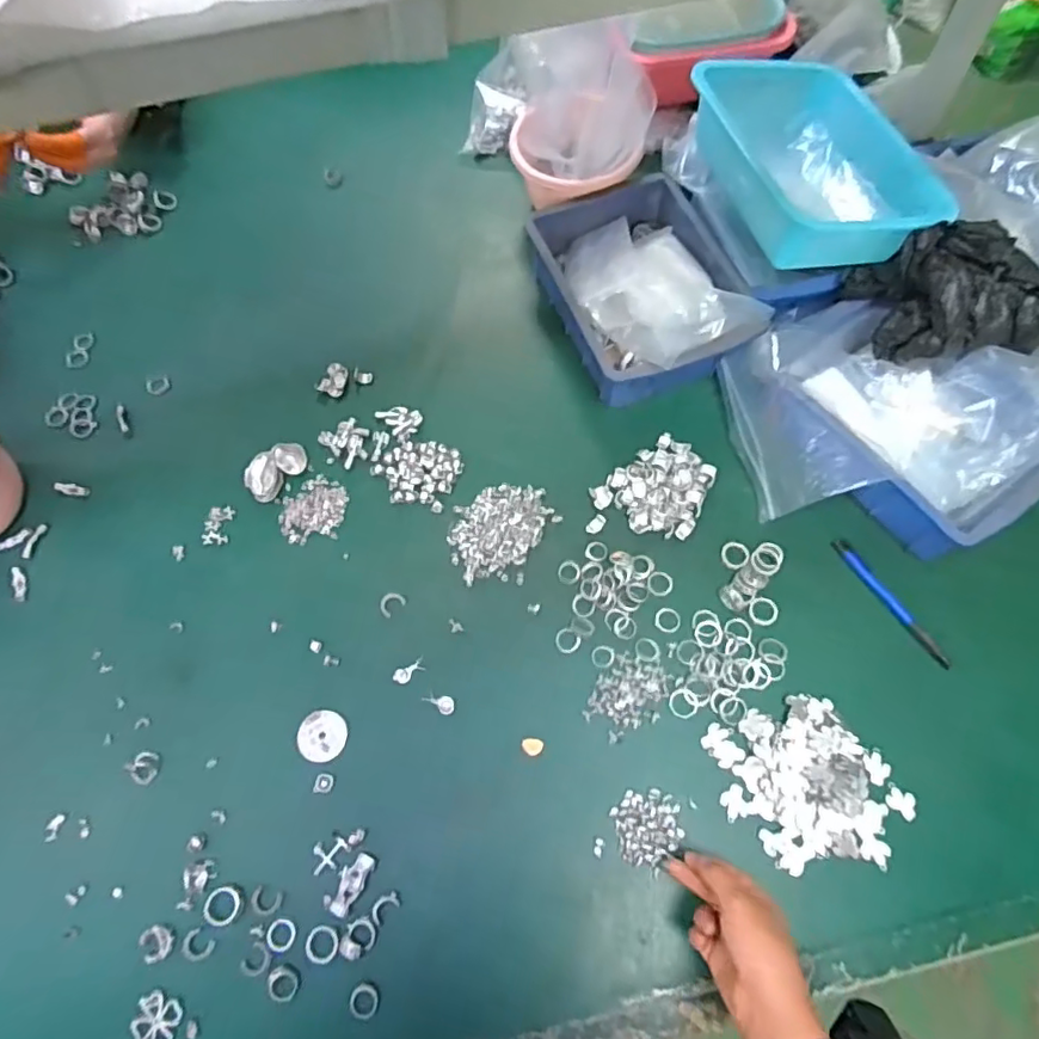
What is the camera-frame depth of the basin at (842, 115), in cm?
68.2
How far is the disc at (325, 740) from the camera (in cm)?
58.1
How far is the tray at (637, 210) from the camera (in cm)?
71.2
